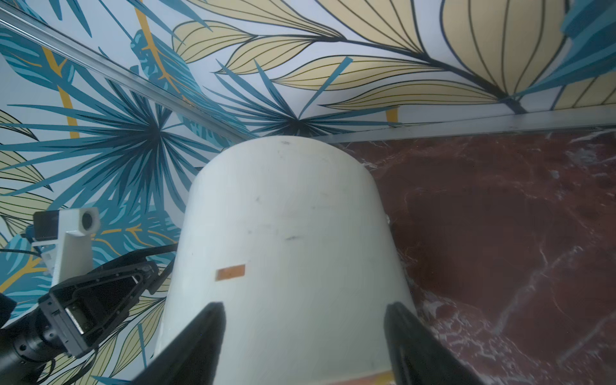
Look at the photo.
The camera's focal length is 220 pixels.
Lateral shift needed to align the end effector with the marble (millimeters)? right 218 mm
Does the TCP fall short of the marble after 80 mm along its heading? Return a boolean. true
